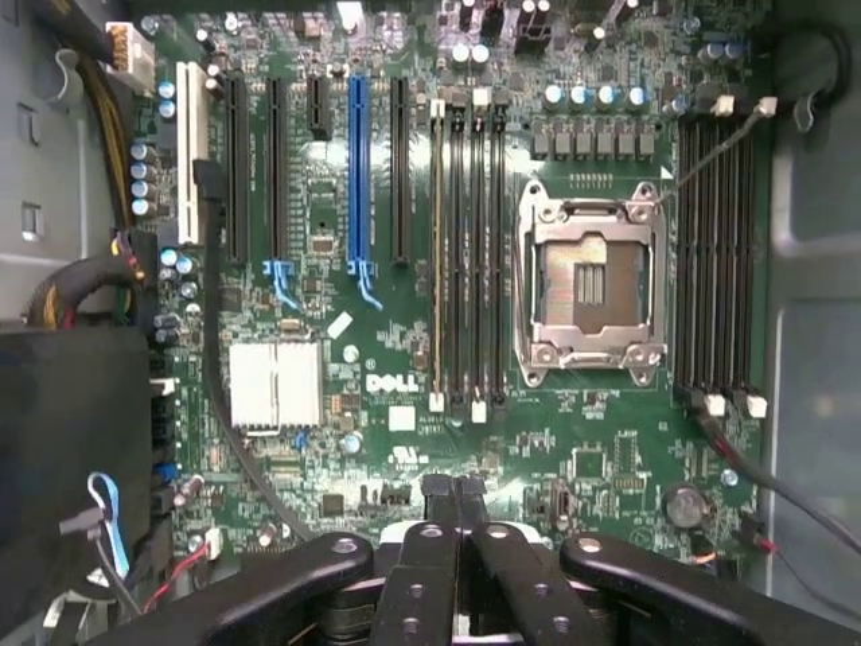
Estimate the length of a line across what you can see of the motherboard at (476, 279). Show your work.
Actual size ≈ 30.5 cm
Opposite edges: (160, 279), (763, 279)
Apparent size = 763 − 160 = 603 px
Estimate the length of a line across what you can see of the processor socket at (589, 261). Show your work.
Actual size ≈ 8.4 cm
Opposite edges: (589, 199), (589, 368)
Apparent size = 368 − 199 = 169 px
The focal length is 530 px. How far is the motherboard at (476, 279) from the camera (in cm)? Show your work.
Distance from the camera = focal length × actual size ÷ apparent size = 530 × 30.5 ÷ 603 = 26.8 cm
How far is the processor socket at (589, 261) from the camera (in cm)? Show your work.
Distance from the camera = focal length × actual size ÷ apparent size = 530 × 8.4 ÷ 169 = 26.3 cm
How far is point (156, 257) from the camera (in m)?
0.27
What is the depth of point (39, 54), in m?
0.21
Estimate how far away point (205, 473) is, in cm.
27.4
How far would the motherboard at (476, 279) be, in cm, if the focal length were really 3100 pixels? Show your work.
Distance from the camera = focal length × actual size ÷ apparent size = 3100 × 30.5 ÷ 603 = 156.8 cm
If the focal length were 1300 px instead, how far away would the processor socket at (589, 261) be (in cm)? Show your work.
Distance from the camera = focal length × actual size ÷ apparent size = 1300 × 8.4 ÷ 169 = 64.6 cm
